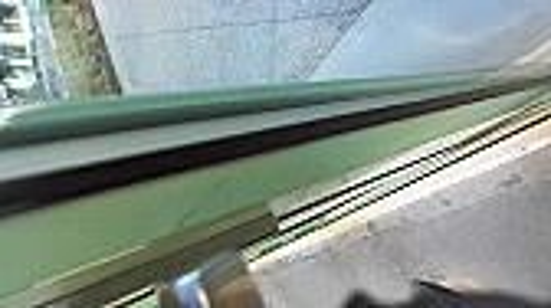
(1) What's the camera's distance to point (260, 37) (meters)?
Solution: 1.375 meters.
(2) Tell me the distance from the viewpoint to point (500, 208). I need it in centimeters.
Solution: 92.9 centimeters from the camera.
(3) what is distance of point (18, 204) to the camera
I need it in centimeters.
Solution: I'd estimate 11.2 centimeters.
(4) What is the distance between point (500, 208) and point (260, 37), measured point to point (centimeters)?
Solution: They're about 114.2 centimeters apart.
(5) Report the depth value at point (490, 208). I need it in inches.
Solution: Somewhere near 37.6 inches.
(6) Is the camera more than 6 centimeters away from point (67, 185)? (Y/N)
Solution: Y
